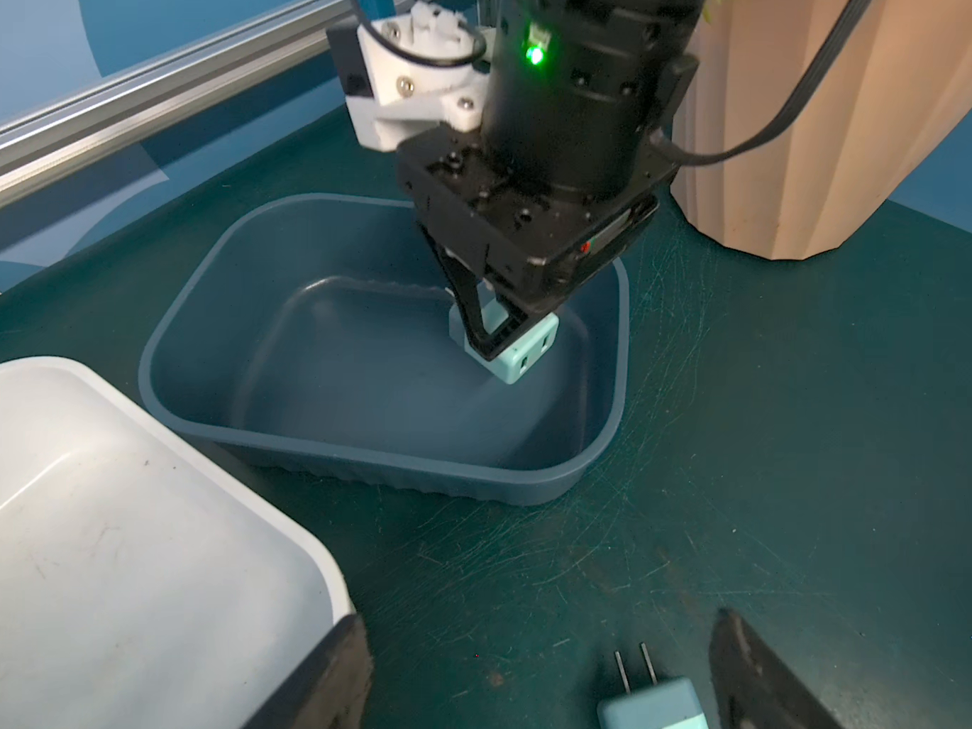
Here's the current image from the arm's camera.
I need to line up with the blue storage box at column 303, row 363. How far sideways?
Left by 0.148 m.

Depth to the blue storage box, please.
Around 0.300 m.

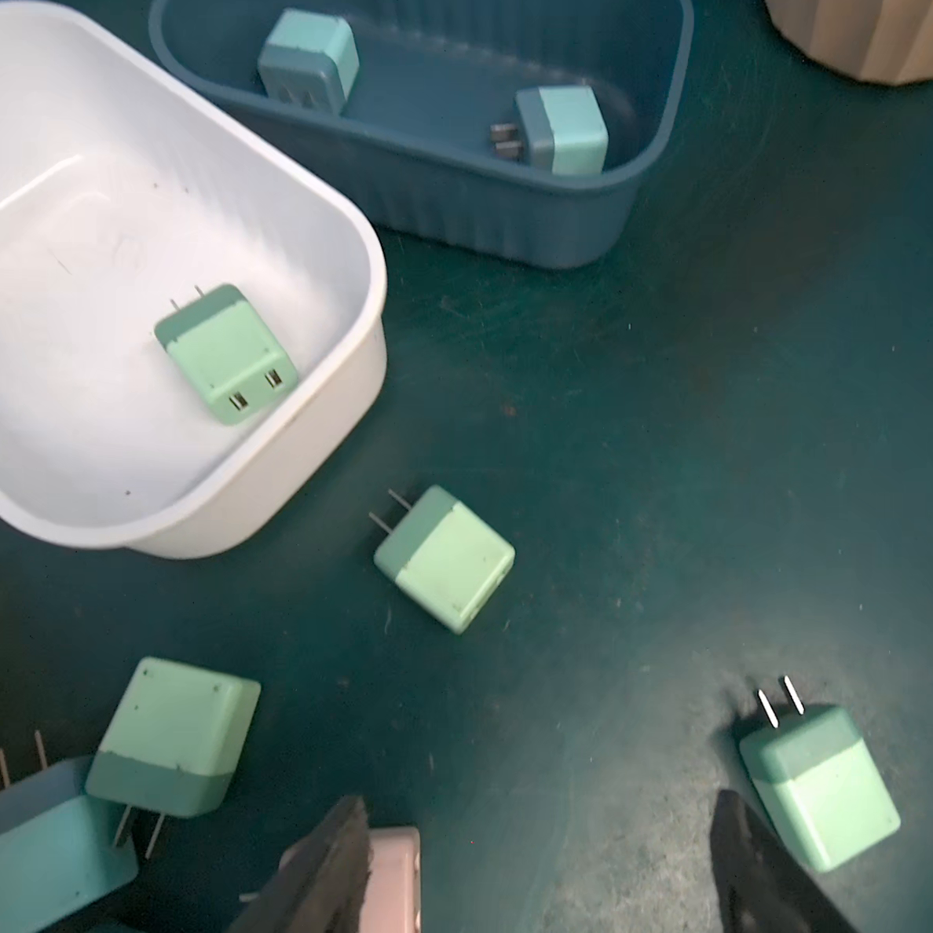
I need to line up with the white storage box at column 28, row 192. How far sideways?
Left by 0.263 m.

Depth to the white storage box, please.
Around 0.271 m.

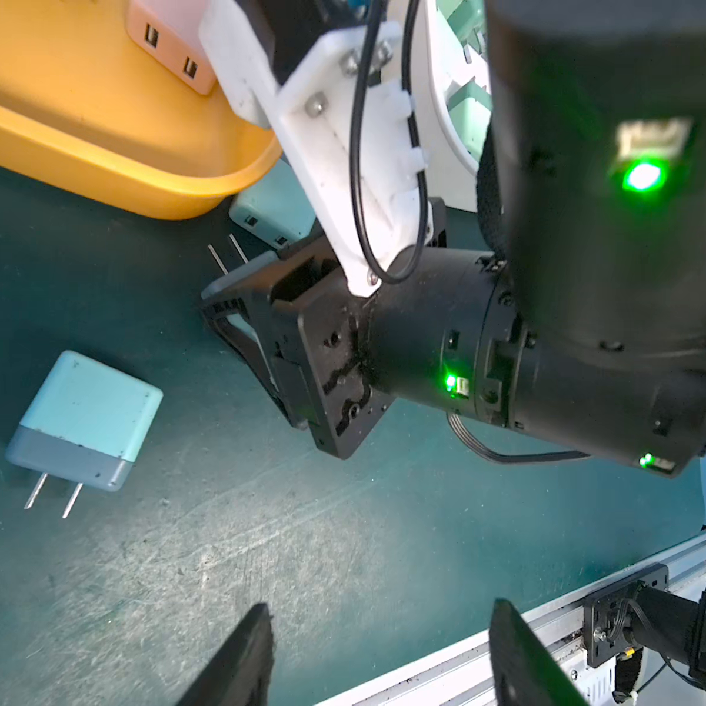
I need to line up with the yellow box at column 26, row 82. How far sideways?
Left by 0.149 m.

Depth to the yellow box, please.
Around 0.165 m.

